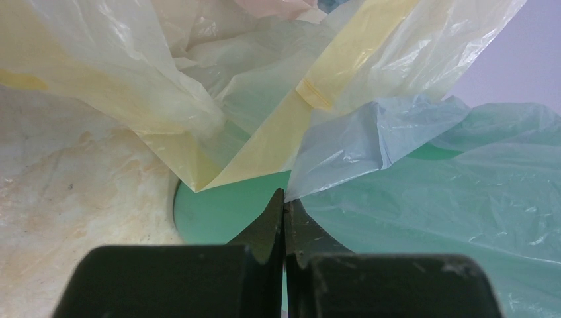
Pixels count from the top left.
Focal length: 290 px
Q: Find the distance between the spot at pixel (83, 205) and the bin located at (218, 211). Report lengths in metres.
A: That's roughly 0.083 m.
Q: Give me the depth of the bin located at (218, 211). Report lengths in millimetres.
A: I'd estimate 208 mm.
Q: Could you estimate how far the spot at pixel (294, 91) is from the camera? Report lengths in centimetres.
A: The spot at pixel (294, 91) sits about 17.9 cm away.
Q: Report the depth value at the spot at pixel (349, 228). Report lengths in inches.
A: About 7.0 in from the camera.
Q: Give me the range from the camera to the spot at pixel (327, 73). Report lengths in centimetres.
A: It's roughly 17.5 cm from the lens.
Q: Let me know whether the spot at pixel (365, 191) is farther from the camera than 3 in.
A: Yes
